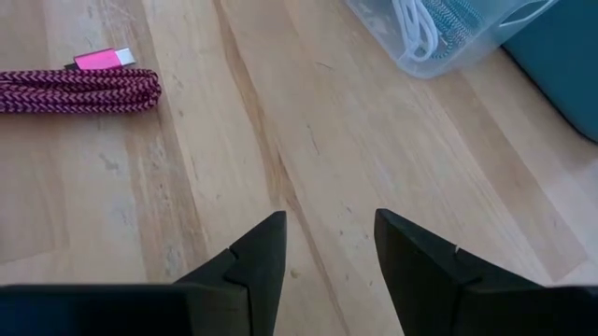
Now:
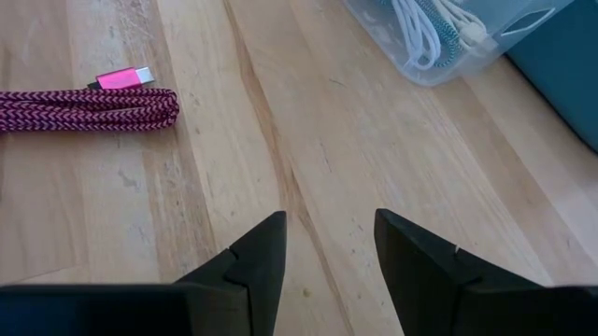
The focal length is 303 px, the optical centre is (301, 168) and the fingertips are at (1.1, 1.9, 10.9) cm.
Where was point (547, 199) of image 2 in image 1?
[535, 181]
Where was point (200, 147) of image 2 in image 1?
[184, 130]
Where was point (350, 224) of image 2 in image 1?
[339, 206]
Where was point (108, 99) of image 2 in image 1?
[86, 79]
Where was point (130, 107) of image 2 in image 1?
[109, 88]
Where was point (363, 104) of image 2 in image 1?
[352, 87]
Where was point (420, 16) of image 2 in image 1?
[418, 7]
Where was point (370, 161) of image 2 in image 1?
[359, 144]
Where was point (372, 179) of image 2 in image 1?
[360, 161]
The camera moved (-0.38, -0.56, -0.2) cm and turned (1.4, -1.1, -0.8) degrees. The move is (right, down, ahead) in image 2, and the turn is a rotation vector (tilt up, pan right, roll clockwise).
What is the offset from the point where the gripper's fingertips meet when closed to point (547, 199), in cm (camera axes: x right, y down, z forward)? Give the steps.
Same point in image 1: (535, 181)
Lens distortion: small
Without the rotation = (535, 181) rotated by (-1.4, 1.1, 0.8) degrees = (545, 192)
Parallax in y = 192 - 199 = -7 px, too small to triangulate
Depth ≈ 22.3 cm
Right of the camera ≈ 18.3 cm
Down from the camera ≈ 2.3 cm
From the fingertips = (right, down, depth) - fingertips = (18.3, 2.3, 22.3) - (1.1, 1.9, 10.9) = (17.2, 0.4, 11.4) cm
Between the fingers? no
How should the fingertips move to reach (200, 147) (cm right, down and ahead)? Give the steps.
Same point in image 1: (184, 130)
Lens distortion: small
Without the rotation = (184, 130) rotated by (-1.4, 1.1, 0.8) degrees = (191, 136)
Parallax in y = 136 - 147 = -11 px
Pixels from centre = 136 - 168 = -32 px
Depth = (focal length · move down - pixels from centre · move ahead) / parallax = (303 · (-0.56) - (-32) · (-0.2)) / (-11) = (-169.68 - 6.4) / (-11) = -176.08 / (-11) = 16.0 cm
Right of the camera = (x - centre x) · depth / focal length = (200 - 301) · 16.0 / 303 = -5.3 cm
Down from the camera = (y - centre y) · depth / focal length = (147 - 168) · 16.0 / 303 = -1.1 cm
From the fingertips = (right, down, depth) - fingertips = (-5.3, -1.1, 16.0) - (1.1, 1.9, 10.9) = (-6.4, -3.0, 5.1) cm
Between the fingers? no
